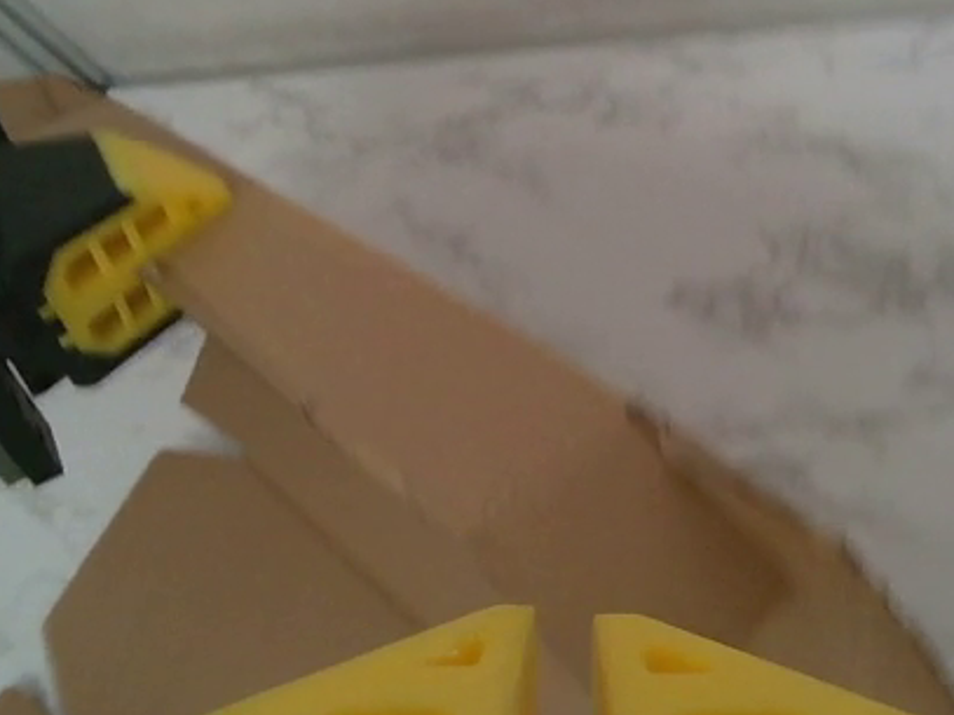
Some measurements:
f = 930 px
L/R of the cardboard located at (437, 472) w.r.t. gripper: left
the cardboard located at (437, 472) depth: 19.0 cm
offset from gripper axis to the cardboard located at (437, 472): left: 2.7 cm, then down: 4.0 cm
